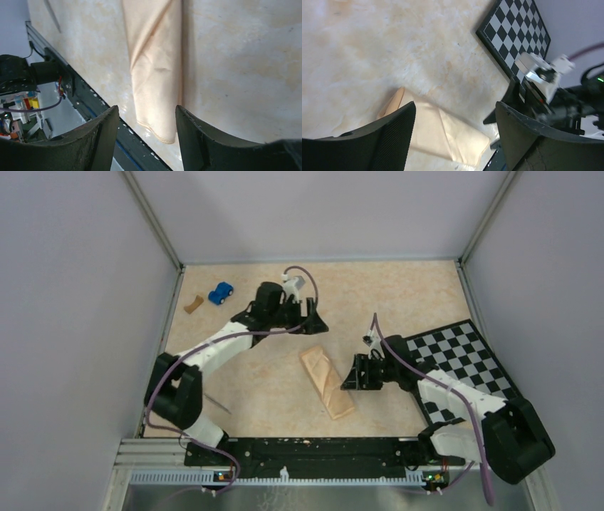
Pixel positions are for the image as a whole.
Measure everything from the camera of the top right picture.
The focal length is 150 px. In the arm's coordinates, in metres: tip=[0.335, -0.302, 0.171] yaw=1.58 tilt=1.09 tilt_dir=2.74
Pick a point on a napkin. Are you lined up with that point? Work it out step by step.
Napkin: at (444, 131)
Where the gripper would land if it went straight down: (401, 102)
Offset right in the image ≈ 0.094 m
Offset up in the image ≈ -0.064 m
Image right, in the arm's axes = (cos(yaw), sin(yaw)) = (cos(1.58), sin(1.58)) = (-0.009, 1.000)
Image up, in the arm's axes = (-sin(yaw), cos(yaw)) = (-1.000, -0.009)
Move = offset right × image right + offset up × image up = 0.094 × (-0.009, 1.000) + (-0.064) × (-1.000, -0.009) = (0.063, 0.095) m
Goal = tip + move = (0.335, -0.302) + (0.063, 0.095) = (0.398, -0.207) m
Distance to move = √(0.063² + 0.095²) = 0.114 m
Lined up (within 0.02 m)? 0.114 ≥ 0.02, so no
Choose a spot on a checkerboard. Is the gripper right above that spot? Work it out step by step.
Checkerboard: at (512, 31)
Where the gripper would land if it went straight down: (401, 102)
Offset right in the image ≈ 0.309 m
Offset up in the image ≈ 0.204 m
Image right, in the arm's axes = (cos(yaw), sin(yaw)) = (cos(1.58), sin(1.58)) = (-0.009, 1.000)
Image up, in the arm's axes = (-sin(yaw), cos(yaw)) = (-1.000, -0.009)
Move = offset right × image right + offset up × image up = 0.309 × (-0.009, 1.000) + 0.204 × (-1.000, -0.009) = (-0.207, 0.307) m
Goal = tip + move = (0.335, -0.302) + (-0.207, 0.307) = (0.128, 0.005) m
Distance to move = √((-0.207)² + 0.307²) = 0.370 m
Lined up (within 0.02 m)? 0.370 ≥ 0.02, so no
